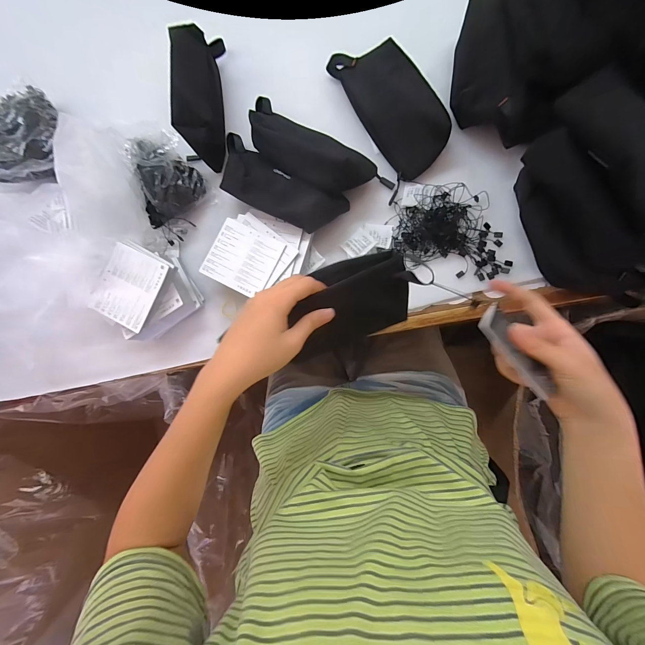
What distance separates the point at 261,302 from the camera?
0.878 ft

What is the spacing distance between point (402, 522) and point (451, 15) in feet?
2.076

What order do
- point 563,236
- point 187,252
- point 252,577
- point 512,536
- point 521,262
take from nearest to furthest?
1. point 252,577
2. point 512,536
3. point 563,236
4. point 521,262
5. point 187,252

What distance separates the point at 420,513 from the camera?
26.8cm

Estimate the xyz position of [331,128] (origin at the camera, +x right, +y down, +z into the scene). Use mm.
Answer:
(14, -299, 447)

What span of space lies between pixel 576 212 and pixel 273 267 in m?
0.363

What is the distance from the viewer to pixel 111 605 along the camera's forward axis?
21.9cm

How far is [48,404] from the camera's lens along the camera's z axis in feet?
2.207

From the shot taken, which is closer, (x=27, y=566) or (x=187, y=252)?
(x=187, y=252)

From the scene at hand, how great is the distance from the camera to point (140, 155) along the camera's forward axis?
403 millimetres

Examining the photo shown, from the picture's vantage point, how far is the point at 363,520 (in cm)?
25.7

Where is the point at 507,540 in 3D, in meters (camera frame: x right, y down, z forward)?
(0.150, 0.176, 0.236)

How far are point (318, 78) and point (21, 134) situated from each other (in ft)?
1.575

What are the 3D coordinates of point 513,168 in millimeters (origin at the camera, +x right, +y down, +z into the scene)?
(258, -209, 393)

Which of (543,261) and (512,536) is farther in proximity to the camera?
(543,261)

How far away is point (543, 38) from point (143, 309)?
56.4cm

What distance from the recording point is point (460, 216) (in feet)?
1.310

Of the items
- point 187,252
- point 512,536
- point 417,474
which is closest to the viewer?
point 512,536

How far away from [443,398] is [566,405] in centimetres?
18.3

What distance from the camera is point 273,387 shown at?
53.8cm

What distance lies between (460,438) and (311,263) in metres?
0.312

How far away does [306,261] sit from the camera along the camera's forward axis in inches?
16.70

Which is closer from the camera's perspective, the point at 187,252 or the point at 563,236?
the point at 563,236
